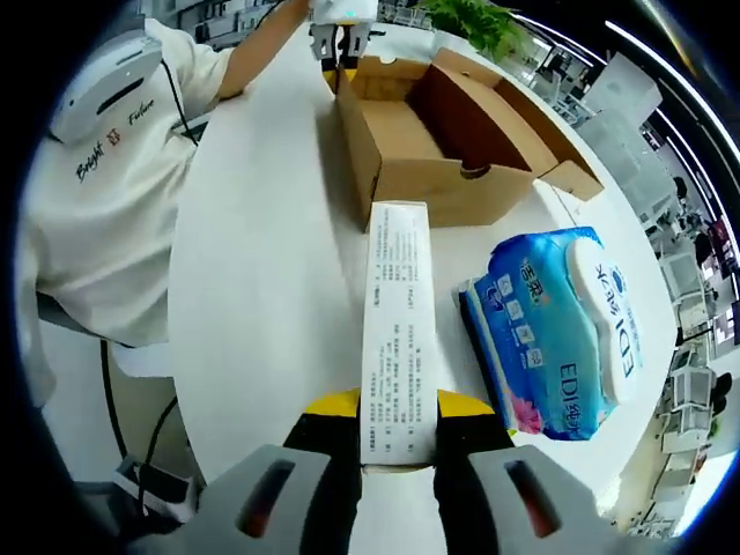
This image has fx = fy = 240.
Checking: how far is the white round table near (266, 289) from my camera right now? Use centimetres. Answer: About 18.7 centimetres
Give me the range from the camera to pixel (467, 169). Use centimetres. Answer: About 27.9 centimetres
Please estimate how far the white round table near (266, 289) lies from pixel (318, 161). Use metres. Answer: About 0.164 metres
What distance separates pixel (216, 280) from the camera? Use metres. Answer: About 0.179 metres
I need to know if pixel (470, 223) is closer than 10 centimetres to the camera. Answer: No
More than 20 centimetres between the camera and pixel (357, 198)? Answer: Yes
